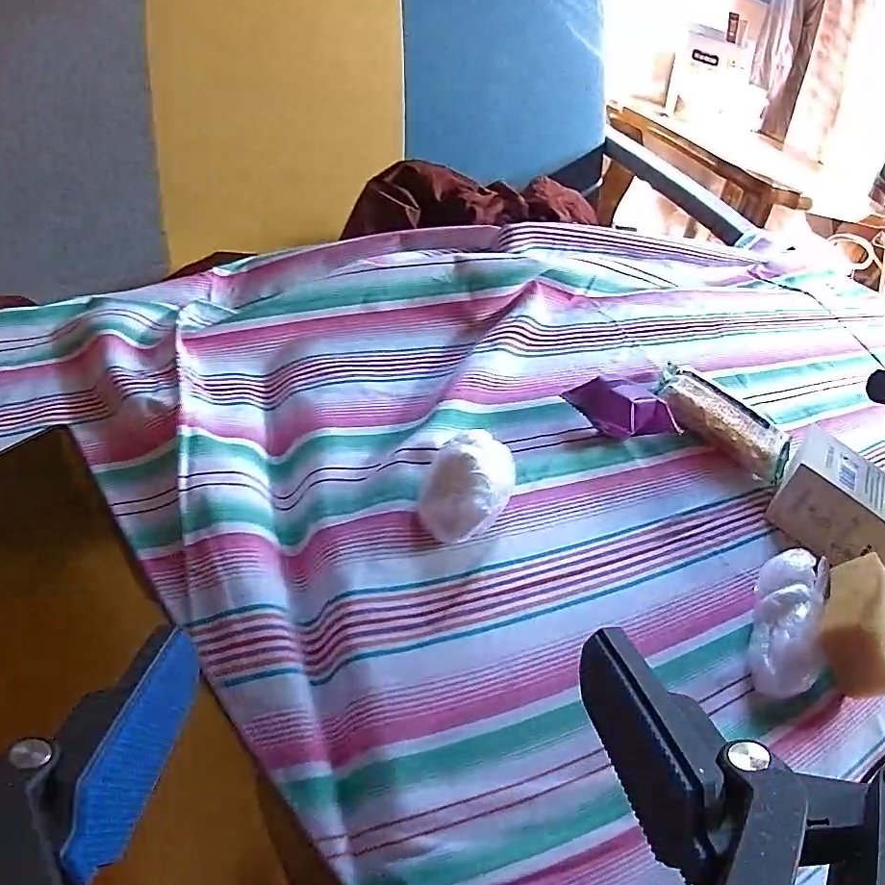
Find the distance between the chair and the camera. -> 73.3 cm
Find the distance between the grain bar and the camera. -> 33.8 cm
Find the distance between the box and the camera. -> 27.4 cm
Find the distance between the orange sponge and the camera. -> 20.4 cm
Find the distance between the gold tin and the camera. -> 28.2 cm
Find the distance between the purple wrapper and the camera. -> 32.5 cm
What would a ruler say the white ball is, lengthwise? -> 6.1 cm
Width across the white ball, please. -> 4.1 cm
